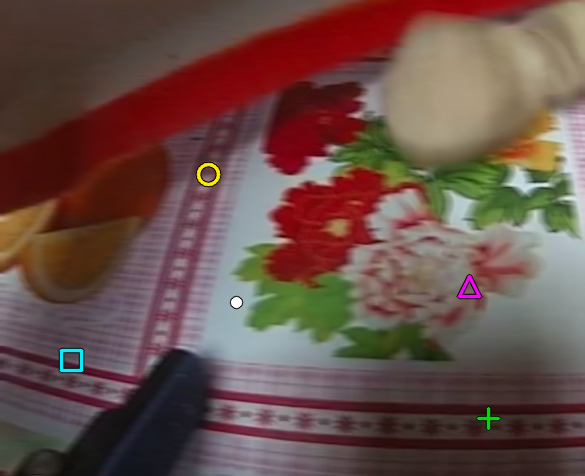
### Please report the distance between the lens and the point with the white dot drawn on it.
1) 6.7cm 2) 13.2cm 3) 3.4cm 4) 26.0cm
2)

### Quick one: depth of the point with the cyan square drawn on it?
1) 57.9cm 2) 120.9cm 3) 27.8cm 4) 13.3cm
4)

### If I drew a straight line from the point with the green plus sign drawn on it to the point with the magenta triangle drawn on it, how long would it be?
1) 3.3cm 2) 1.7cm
1)

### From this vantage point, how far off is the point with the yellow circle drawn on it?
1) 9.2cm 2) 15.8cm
2)

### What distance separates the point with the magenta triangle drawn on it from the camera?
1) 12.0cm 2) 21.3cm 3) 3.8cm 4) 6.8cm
1)

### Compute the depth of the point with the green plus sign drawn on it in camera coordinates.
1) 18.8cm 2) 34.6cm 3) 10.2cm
3)

